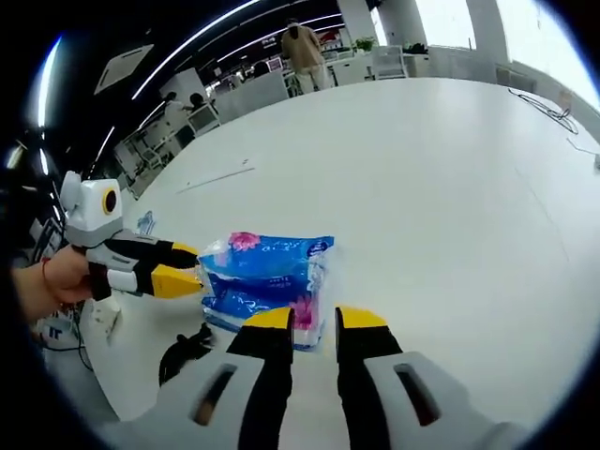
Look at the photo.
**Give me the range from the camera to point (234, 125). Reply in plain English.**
From where the picture was taken, point (234, 125) is about 76.9 centimetres away.

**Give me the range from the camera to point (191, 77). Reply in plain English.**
From where the picture was taken, point (191, 77) is about 367.2 centimetres away.

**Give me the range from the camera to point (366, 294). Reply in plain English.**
From where the picture was taken, point (366, 294) is about 14.9 centimetres away.

